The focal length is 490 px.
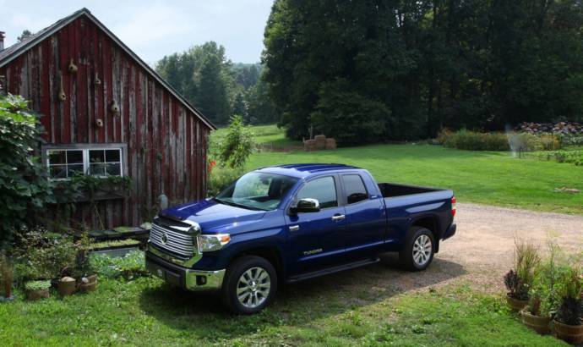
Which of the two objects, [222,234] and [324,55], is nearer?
[222,234]

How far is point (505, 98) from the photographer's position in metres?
48.6

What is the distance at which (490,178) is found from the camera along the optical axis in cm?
2134

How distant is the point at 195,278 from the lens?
20.9 ft

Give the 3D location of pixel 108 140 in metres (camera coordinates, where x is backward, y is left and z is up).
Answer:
(-12.12, 4.51, 0.82)

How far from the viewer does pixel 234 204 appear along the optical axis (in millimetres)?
7508

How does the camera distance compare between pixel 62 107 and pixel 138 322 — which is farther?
pixel 62 107

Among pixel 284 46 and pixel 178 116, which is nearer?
pixel 178 116

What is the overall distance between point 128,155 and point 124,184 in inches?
31.1

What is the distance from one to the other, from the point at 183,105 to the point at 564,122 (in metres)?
40.1

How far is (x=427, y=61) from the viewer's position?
46.3 meters

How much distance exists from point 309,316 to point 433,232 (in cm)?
375

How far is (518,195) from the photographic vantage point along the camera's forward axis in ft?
58.4

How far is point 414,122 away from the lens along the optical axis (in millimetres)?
44469

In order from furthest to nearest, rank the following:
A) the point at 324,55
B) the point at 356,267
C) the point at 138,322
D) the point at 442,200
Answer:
1. the point at 324,55
2. the point at 442,200
3. the point at 356,267
4. the point at 138,322

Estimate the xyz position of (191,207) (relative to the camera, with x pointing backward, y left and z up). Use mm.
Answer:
(-7438, 1515, -518)

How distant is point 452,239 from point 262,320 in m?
6.68

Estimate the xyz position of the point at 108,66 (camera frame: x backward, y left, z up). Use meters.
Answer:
(-12.05, 4.49, 2.62)

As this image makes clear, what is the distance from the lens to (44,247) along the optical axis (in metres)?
8.67

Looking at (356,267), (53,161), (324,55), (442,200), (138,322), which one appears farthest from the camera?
(324,55)

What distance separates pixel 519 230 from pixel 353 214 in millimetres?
6660

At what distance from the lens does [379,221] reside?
824 cm

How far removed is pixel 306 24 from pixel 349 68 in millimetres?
5854
